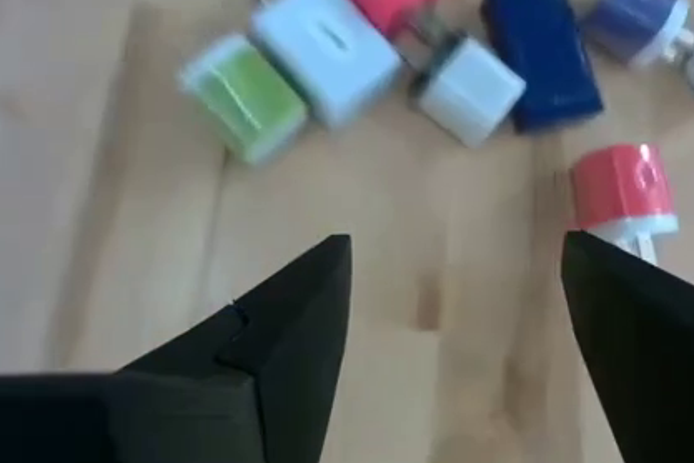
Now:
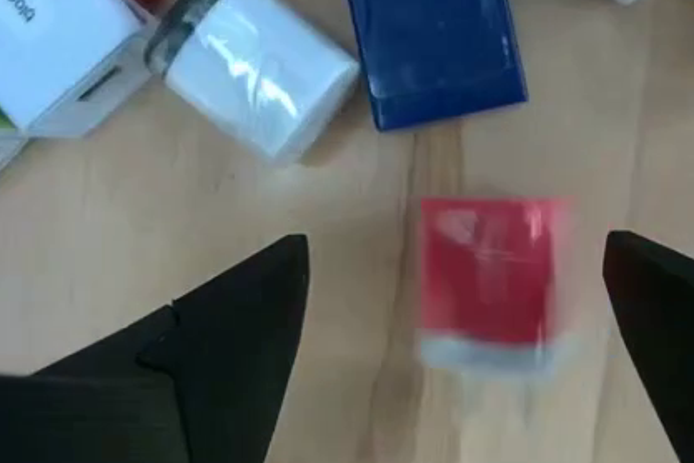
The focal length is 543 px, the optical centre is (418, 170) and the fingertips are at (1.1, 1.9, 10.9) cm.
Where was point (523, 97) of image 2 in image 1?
[602, 108]
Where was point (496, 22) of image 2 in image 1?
[587, 69]
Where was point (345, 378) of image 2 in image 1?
[503, 290]
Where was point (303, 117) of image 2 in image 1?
[499, 113]
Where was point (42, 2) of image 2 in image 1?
[353, 43]
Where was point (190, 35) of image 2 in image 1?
[439, 66]
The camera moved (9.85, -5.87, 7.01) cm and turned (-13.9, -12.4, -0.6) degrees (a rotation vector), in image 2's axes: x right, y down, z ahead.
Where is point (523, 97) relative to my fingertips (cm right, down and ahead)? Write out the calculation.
In image 1: (602, 108)
Lens distortion: small
Corrected for the turn = (602, 108) rotated by (13.9, 12.4, 0.6) degrees = (765, -45)
Shift in x = 765 - 523 = 242 px
Pixels from centre = 765 - 418 = 347 px
Depth = (focal length × move right - pixels from centre × move ahead) / shift = (543 × 9.85 - 347 × 7.01) / 242 = (5348.55 - 2432.47) / 242 = 2916.08 / 242 = 12.0 cm
Right of the camera = (x - centre x) × depth / focal length = (523 - 418) × 12.0 / 543 = 2.3 cm
Down from the camera = (y - centre y) × depth / focal length = (97 - 170) × 12.0 / 543 = -1.6 cm
Offset = (right, down, depth) - fingertips = (2.3, -1.6, 12.0) - (1.1, 1.9, 10.9) = (1.2, -3.5, 1.1) cm
Between the fingers? no
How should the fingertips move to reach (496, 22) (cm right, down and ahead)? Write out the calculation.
In image 1: (587, 69)
Lens distortion: small
Corrected for the turn = (587, 69) rotated by (13.9, 12.4, 0.6) degrees = (752, -94)
Shift in x = 752 - 496 = 256 px
Pixels from centre = 752 - 418 = 334 px
Depth = (focal length × move right - pixels from centre × move ahead) / shift = (543 × 9.85 - 334 × 7.01) / 256 = (5348.55 - 2341.34) / 256 = 3007.21 / 256 = 11.7 cm
Right of the camera = (x - centre x) × depth / focal length = (496 - 418) × 11.7 / 543 = 1.7 cm
Down from the camera = (y - centre y) × depth / focal length = (22 - 170) × 11.7 / 543 = -3.2 cm
Offset = (right, down, depth) - fingertips = (1.7, -3.2, 11.7) - (1.1, 1.9, 10.9) = (0.6, -5.1, 0.8) cm
Between the fingers? no
